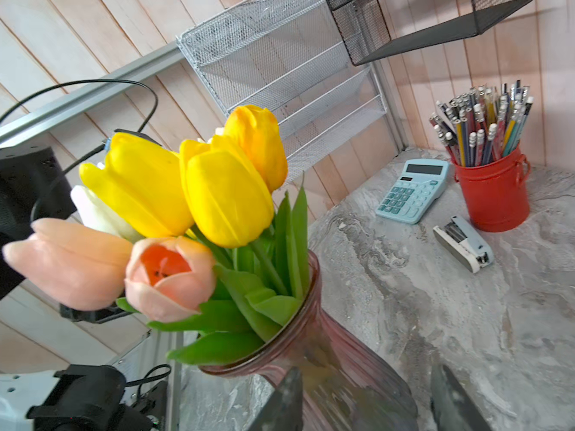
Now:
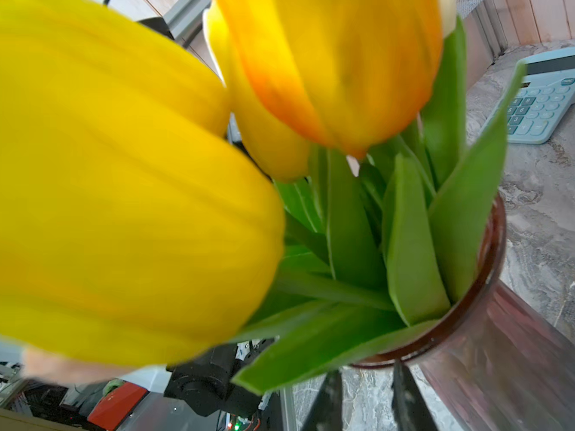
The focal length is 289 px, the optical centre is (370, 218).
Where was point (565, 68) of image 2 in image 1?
[432, 173]
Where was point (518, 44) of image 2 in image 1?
[414, 146]
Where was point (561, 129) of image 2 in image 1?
[426, 215]
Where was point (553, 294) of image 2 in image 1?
[402, 334]
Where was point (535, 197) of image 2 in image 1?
[403, 263]
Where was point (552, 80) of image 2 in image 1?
[425, 179]
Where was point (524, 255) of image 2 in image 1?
[389, 306]
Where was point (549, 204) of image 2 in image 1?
[410, 269]
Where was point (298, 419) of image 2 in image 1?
out of view
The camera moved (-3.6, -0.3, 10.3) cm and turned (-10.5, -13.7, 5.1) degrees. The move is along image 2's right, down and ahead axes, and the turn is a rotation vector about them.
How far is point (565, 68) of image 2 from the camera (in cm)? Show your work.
Same point in image 1: (432, 173)
Lens distortion: small, but non-square pixels can throw off triangulation
Estimated depth ~ 42.9 cm
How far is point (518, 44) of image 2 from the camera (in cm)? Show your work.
Same point in image 1: (414, 146)
Lens distortion: small, but non-square pixels can throw off triangulation
Estimated depth ~ 65.3 cm
